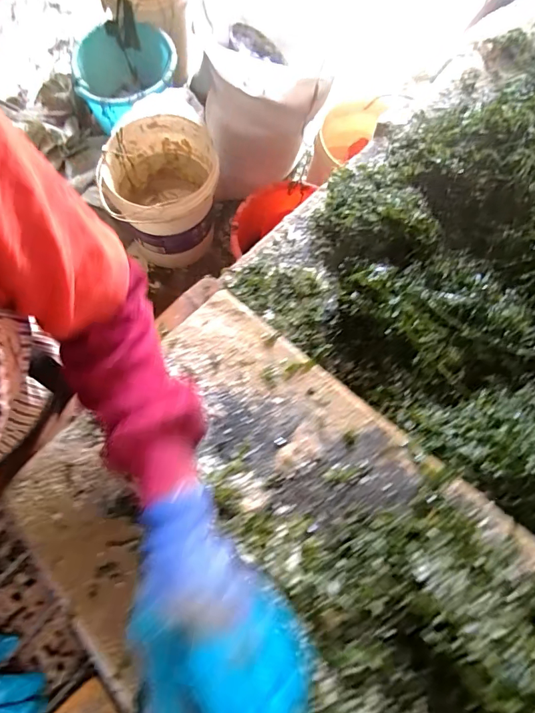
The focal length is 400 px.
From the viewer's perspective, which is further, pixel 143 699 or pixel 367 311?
pixel 367 311

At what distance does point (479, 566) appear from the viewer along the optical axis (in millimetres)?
384

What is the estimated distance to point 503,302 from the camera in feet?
1.943

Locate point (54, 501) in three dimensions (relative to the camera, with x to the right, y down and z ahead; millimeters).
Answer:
(-236, 157, 413)

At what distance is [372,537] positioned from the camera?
399mm

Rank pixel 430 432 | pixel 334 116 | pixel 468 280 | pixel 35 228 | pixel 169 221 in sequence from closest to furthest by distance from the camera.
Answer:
pixel 35 228
pixel 430 432
pixel 468 280
pixel 169 221
pixel 334 116

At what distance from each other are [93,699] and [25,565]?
153mm

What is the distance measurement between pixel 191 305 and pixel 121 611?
0.352m

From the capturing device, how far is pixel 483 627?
349 millimetres

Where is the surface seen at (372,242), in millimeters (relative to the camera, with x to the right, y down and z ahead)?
(146, -168, 592)

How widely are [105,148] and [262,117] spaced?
1.484 ft

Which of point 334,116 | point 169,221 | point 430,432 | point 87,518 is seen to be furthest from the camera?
point 334,116

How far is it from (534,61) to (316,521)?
0.824m

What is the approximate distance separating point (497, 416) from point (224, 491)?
348mm

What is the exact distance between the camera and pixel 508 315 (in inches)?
22.45

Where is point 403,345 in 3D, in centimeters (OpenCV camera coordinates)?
(17.8, -1.8, 56.6)

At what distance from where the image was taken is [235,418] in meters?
0.449

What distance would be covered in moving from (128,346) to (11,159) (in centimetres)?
16.6

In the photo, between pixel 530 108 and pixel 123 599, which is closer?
pixel 123 599

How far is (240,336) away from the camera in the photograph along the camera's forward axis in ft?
1.580

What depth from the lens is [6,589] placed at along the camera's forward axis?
1.388ft

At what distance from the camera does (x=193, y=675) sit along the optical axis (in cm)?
26.3

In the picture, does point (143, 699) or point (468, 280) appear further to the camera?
point (468, 280)
